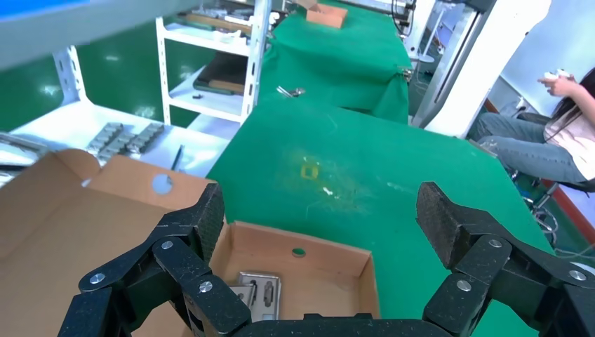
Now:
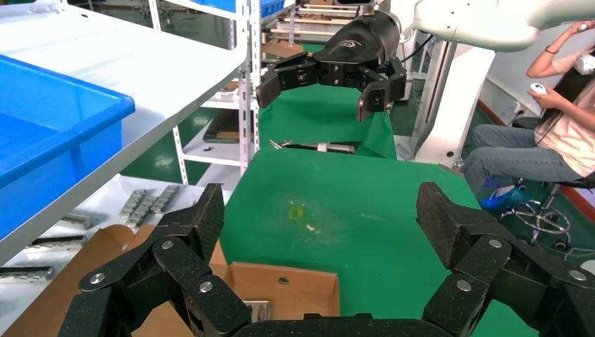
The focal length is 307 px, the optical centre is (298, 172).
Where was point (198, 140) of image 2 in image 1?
[188, 86]
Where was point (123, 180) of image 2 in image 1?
[95, 109]
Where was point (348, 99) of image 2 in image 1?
[364, 58]
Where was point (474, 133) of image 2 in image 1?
[480, 120]
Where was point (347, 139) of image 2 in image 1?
[357, 105]
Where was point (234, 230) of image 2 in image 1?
[233, 182]
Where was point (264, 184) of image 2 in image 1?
[272, 133]
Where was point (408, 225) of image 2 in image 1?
hidden
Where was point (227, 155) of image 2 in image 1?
[219, 106]
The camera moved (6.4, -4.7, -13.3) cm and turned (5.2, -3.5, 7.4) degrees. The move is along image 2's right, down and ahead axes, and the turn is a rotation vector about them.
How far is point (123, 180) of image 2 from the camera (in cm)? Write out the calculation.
Match in image 1: (95, 109)
Lens distortion: small
Without the rotation = (95, 109) rotated by (-5.2, 3.5, -7.4) degrees = (119, 163)
Shift in y = 163 - 180 = -17 px
Pixels from centre = 163 - 172 = -9 px
Depth = (focal length * move down - pixels from centre * move ahead) / shift = (307 * (-4.7) - (-9) * (-13.3)) / (-17) = (-1442.9 - 119.7) / (-17) = -1562.6 / (-17) = 91.9 cm
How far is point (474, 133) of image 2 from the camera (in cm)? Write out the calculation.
Match in image 1: (480, 120)
Lens distortion: small
Without the rotation = (480, 120) rotated by (-5.2, 3.5, -7.4) degrees = (497, 122)
Shift in x = 497 - 474 = 23 px
Pixels from centre = 497 - 298 = 199 px
Depth = (focal length * move right - pixels from centre * move ahead) / shift = (307 * 6.4 - 199 * (-13.3)) / 23 = (1964.8 - (-2646.7)) / 23 = 4611.5 / 23 = 200.5 cm
